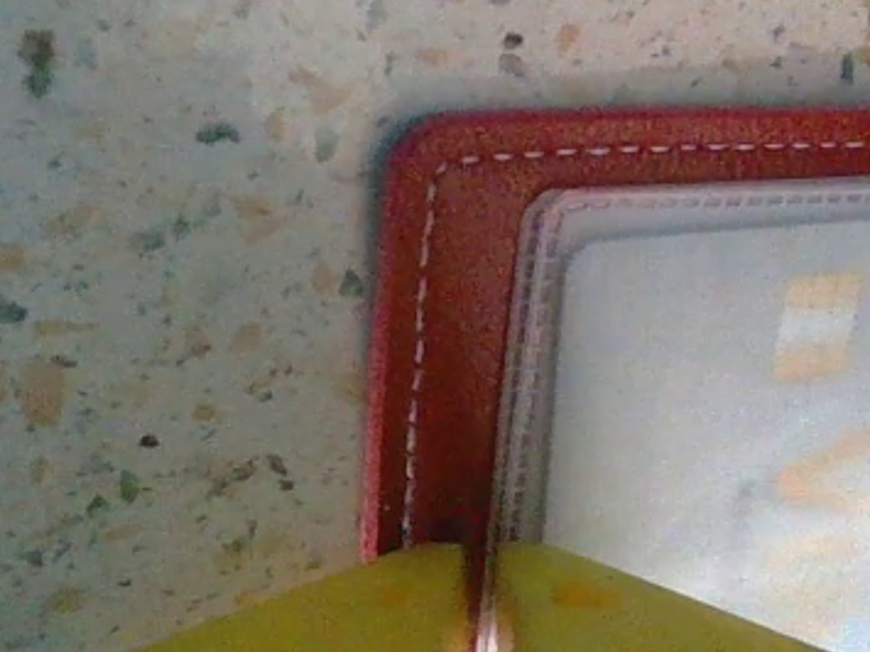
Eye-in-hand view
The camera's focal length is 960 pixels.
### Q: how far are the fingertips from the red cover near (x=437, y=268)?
1.4 in, roughly.

